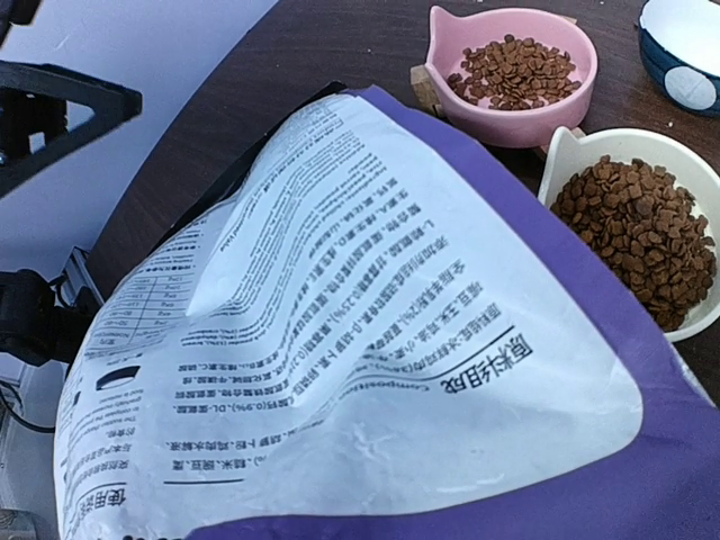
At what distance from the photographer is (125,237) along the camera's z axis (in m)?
0.433

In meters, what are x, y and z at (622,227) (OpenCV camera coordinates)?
(0.140, -0.022, 0.175)

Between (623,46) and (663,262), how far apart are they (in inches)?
9.44

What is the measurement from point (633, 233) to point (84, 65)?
25.06 inches

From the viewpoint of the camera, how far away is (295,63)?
418 millimetres

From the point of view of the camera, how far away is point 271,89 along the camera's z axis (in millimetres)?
414

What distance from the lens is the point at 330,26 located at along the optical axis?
0.425 meters

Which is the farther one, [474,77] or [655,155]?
[474,77]

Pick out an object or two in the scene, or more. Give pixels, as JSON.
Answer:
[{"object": "bag", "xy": [372, 336]}]

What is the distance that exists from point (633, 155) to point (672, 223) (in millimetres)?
60

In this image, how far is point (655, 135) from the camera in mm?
173

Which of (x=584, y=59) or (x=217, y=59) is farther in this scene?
(x=217, y=59)

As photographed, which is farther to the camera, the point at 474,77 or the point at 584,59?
the point at 474,77

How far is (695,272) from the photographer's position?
15.6cm

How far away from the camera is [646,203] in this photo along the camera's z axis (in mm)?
167

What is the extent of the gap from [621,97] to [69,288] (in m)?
0.722

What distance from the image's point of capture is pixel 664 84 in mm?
200

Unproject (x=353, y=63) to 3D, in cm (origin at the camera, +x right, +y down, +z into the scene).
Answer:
(-1.3, -22.1, 37.4)
